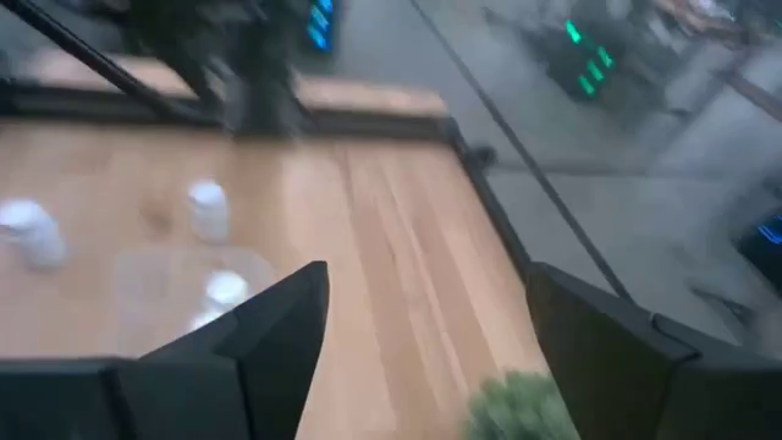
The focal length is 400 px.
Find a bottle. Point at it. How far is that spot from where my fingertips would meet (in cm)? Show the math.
Where the fingertips would meet: pixel (427, 284), depth: about 10.9 cm
Bottle: pixel (28, 225), depth: about 38.7 cm
Ahead = object depth - fingertip depth = 38.7 - 10.9 = 27.8 cm
Right of the fingertips: about -36.9 cm
Down from the fingertips: about -1.0 cm
Straight-line distance = sqrt(ahead^2 + right^2 + down^2) = sqrt(27.8^2 + (-36.9)^2 + (-1.0)^2) = 46.2 cm
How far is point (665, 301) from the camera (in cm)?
194.9
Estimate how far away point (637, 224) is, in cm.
233.2
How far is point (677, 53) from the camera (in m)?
2.831
